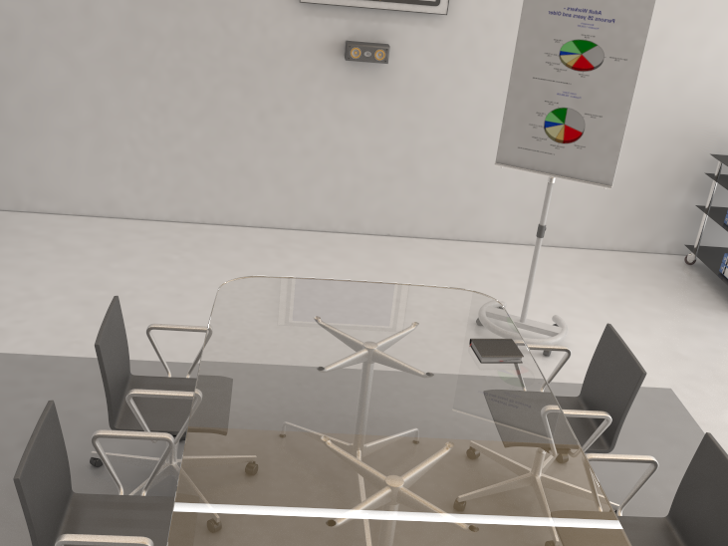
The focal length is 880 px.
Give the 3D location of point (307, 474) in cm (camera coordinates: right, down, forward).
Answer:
(-18, 64, 279)

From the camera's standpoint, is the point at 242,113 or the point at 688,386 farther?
the point at 242,113

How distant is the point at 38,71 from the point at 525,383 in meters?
4.31

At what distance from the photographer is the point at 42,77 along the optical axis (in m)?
6.11

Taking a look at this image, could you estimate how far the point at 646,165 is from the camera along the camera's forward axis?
6.75 m

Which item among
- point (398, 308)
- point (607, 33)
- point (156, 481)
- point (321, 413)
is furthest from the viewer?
point (607, 33)

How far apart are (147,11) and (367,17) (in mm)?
1498

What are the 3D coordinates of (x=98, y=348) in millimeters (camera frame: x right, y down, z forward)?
(-989, 280, 3245)

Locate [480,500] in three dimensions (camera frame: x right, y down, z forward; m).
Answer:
(0.36, 0.71, 2.76)

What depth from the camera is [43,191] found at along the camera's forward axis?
6.45 metres

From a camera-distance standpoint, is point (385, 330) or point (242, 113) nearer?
point (385, 330)

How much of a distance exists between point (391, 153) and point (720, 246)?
8.98 feet

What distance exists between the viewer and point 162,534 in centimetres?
289

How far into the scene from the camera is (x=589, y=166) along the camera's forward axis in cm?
494

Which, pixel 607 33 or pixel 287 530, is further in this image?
pixel 607 33

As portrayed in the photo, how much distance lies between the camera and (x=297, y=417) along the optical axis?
10.1 ft

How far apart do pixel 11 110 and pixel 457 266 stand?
3.36m

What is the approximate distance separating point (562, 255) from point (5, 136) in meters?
4.19

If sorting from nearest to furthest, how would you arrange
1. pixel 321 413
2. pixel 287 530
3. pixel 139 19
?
pixel 287 530 < pixel 321 413 < pixel 139 19

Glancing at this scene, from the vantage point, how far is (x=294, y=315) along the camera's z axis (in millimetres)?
3802

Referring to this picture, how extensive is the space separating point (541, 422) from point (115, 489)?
182cm

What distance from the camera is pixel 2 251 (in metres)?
5.82

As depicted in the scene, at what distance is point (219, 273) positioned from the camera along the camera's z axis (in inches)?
231
